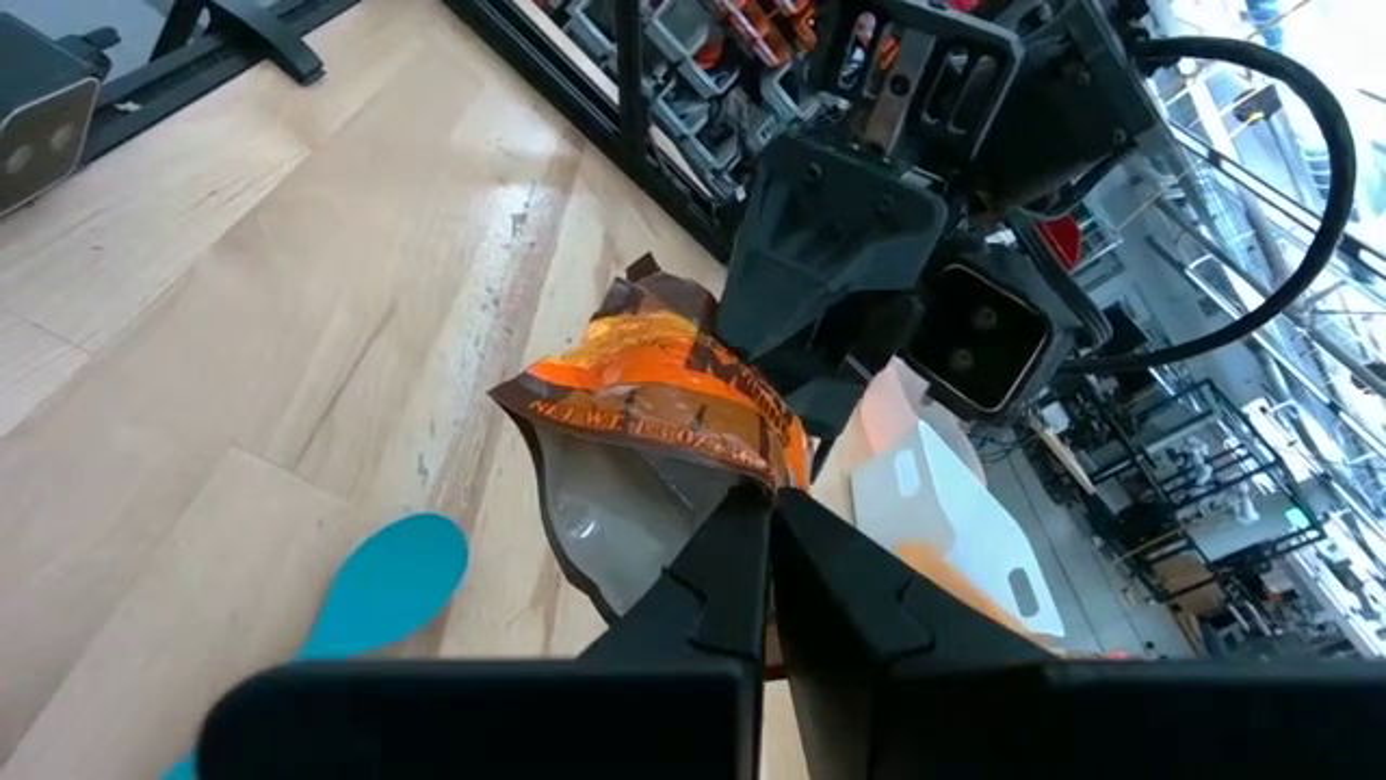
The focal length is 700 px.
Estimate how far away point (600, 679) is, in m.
0.03
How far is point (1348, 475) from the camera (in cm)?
411.3
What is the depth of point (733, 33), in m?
2.15
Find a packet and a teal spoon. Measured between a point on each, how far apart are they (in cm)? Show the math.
Packet: at (657, 423), depth ~ 11.9 cm
Teal spoon: at (397, 577), depth ~ 24.7 cm
Gap in the image plane ~ 11.7 cm
Depth gap = 24.7 - 11.9 = 12.8 cm
Distance = sqrt(gap in the image plane**2 + depth gap**2) = sqrt(11.7**2 + 12.8**2) = 17.3 cm
